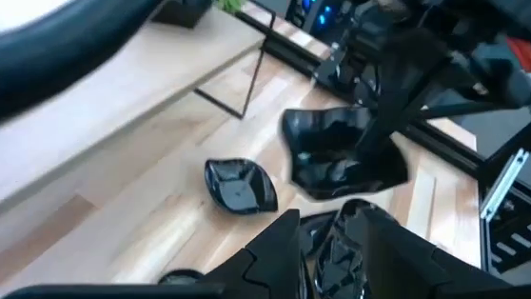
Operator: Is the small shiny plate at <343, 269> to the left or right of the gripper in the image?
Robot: right
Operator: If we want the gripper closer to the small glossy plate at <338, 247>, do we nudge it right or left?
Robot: right
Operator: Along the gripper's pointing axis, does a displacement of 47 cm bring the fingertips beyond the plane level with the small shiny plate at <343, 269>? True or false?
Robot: true
